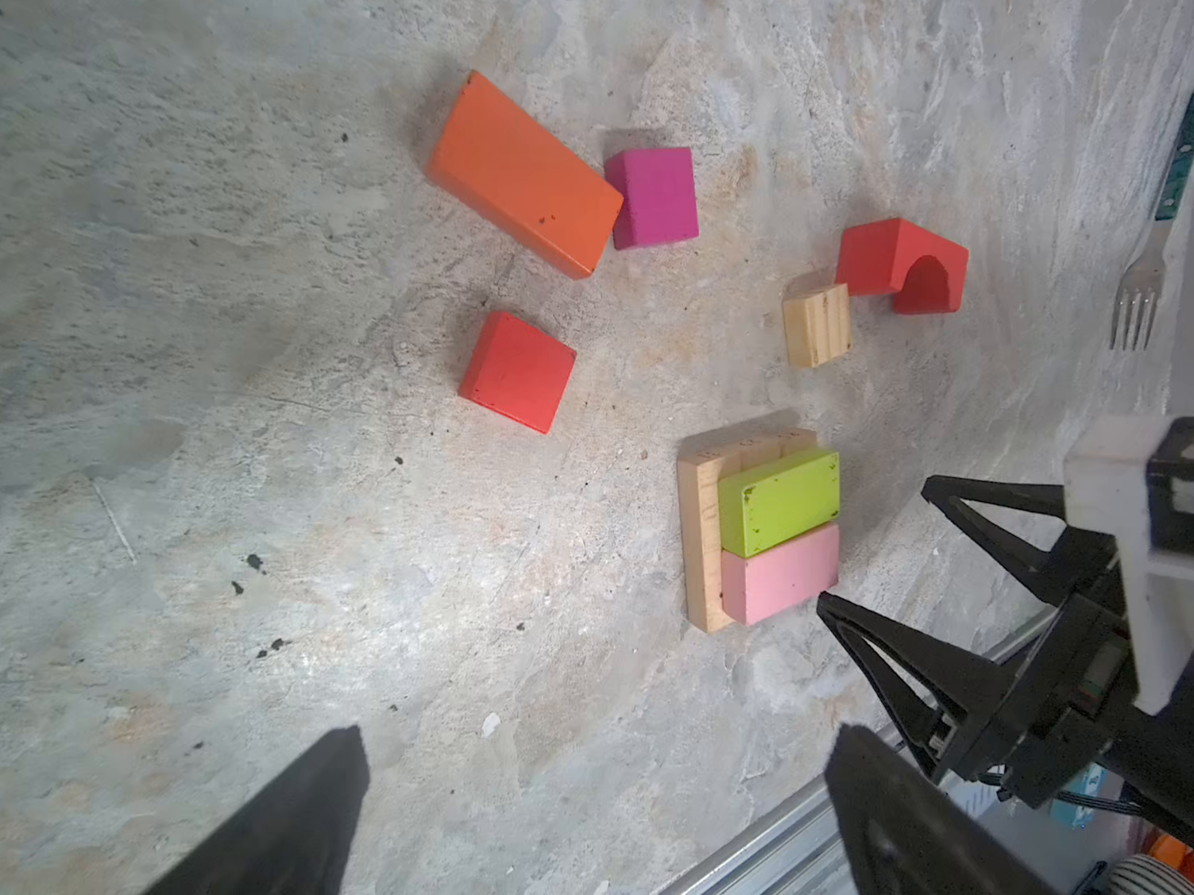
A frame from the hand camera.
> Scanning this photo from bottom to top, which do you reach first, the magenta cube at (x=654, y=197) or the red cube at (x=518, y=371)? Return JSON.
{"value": "the red cube"}
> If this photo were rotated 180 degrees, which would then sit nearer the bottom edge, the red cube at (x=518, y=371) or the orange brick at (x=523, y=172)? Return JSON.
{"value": "the orange brick"}
